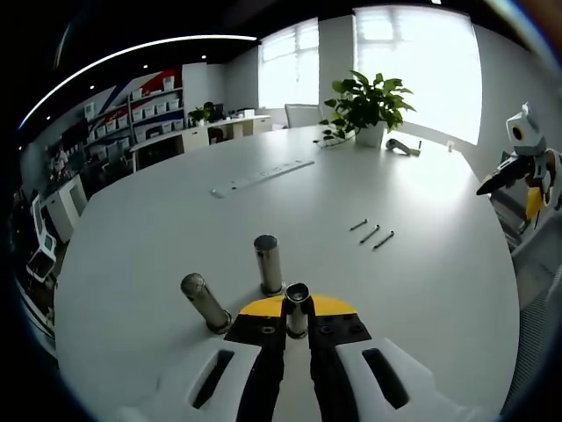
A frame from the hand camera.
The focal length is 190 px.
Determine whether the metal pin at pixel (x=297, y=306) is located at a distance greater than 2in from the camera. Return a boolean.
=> True
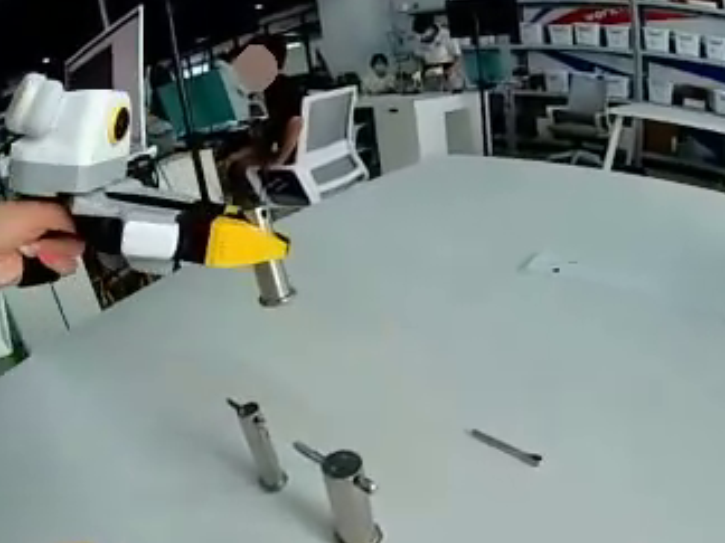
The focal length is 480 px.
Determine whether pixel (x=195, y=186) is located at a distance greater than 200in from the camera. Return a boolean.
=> False
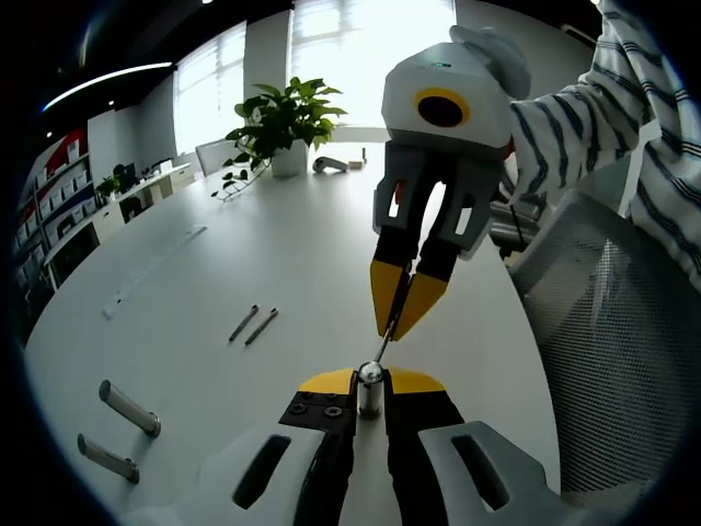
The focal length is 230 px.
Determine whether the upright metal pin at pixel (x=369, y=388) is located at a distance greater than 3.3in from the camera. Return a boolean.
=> True
